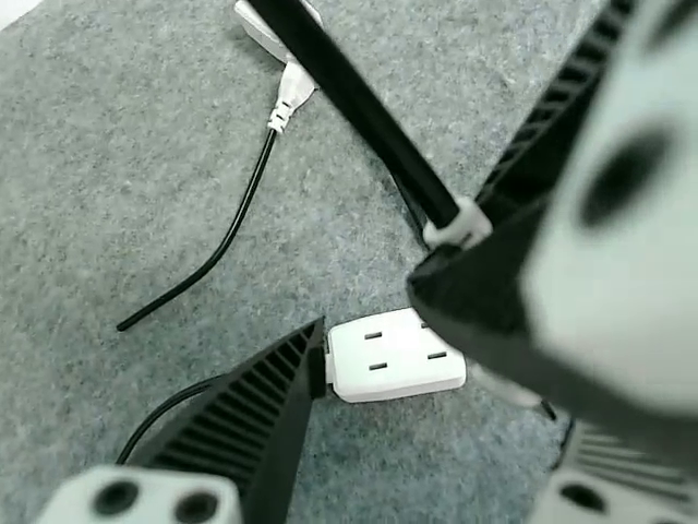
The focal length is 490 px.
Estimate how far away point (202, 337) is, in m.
0.224
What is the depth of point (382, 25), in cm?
26.8
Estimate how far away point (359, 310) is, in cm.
21.0
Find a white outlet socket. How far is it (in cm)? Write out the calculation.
Position in the image: (393, 358)
Endpoints: (385, 312), (400, 397)
Size in pixels = √((400 - 385)² + (397 - 312)²) = 86 px
True size ≈ 3.2 cm
Distance = focal length × true size / size in pixels = 490 × 3.2 / 86 = 18.2 cm
